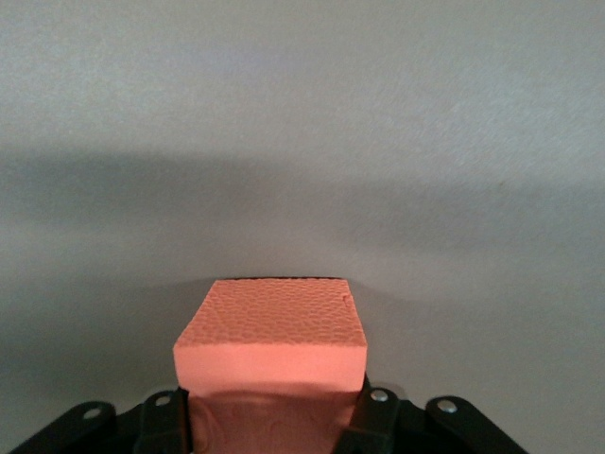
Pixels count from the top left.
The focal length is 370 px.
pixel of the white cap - not in this picture
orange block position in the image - column 271, row 340
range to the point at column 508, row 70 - 0.154 m
